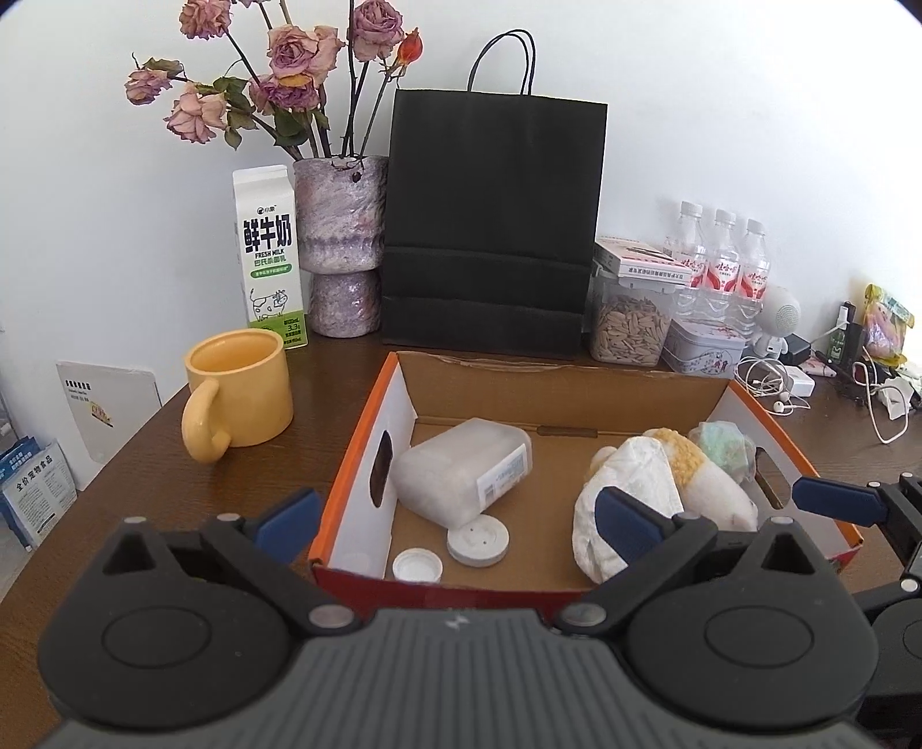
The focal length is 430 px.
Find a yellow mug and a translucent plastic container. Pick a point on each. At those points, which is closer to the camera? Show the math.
Yellow mug: pixel (238, 404), depth ≈ 32.6 cm
Translucent plastic container: pixel (446, 479), depth ≈ 27.1 cm
Depths: 27.1 < 32.6
Answer: translucent plastic container
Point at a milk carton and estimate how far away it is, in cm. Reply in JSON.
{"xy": [267, 235], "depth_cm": 44.9}
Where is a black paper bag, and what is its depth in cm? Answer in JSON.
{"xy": [494, 180], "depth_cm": 46.1}
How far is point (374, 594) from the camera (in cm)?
17.4
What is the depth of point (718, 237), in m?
0.530
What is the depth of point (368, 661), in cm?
4.9
